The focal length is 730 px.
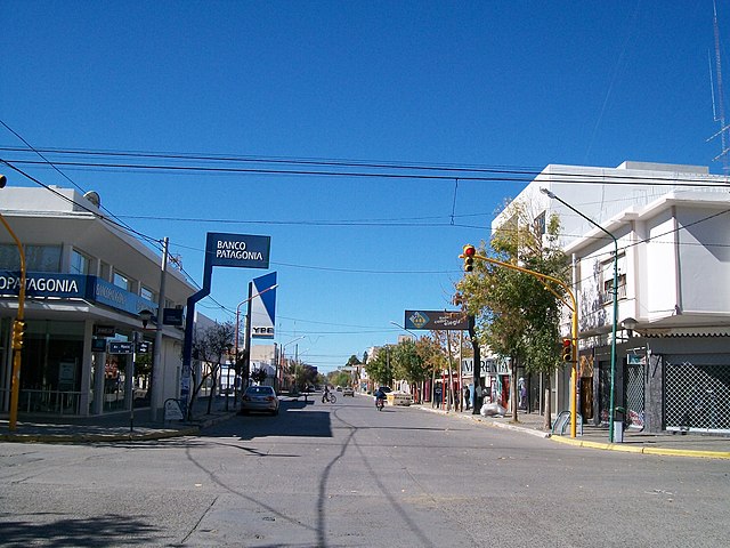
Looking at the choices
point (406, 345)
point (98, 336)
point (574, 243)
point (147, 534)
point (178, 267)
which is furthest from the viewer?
point (406, 345)

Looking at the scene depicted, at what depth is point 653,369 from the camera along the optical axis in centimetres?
2927

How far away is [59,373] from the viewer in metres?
29.5

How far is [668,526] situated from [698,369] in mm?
20792

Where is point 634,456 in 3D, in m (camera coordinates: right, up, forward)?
(8.29, -5.59, 22.55)

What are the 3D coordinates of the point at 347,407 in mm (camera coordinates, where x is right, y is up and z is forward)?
(-1420, -10670, 58906)

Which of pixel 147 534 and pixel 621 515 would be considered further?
pixel 621 515

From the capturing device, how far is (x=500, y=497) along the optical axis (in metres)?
12.6

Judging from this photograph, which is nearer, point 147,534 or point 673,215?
point 147,534

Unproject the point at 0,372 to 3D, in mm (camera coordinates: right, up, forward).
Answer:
(-14088, -3814, 28359)

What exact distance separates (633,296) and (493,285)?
6.23 meters

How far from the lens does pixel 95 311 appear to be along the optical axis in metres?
27.1

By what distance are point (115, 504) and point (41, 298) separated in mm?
17896

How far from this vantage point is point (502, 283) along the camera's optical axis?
32125 mm

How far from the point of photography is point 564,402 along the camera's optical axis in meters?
39.8

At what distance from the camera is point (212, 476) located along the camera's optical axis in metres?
14.2

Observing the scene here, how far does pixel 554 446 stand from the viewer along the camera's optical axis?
82.1ft

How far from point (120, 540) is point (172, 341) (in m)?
38.3

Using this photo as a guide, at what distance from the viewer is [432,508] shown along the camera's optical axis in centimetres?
1129

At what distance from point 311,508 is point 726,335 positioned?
22793 mm

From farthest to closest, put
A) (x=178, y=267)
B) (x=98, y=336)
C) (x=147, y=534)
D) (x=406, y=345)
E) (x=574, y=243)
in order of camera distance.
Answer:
(x=406, y=345), (x=178, y=267), (x=574, y=243), (x=98, y=336), (x=147, y=534)

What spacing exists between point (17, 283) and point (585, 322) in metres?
24.1

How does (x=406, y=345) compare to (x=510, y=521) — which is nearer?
(x=510, y=521)
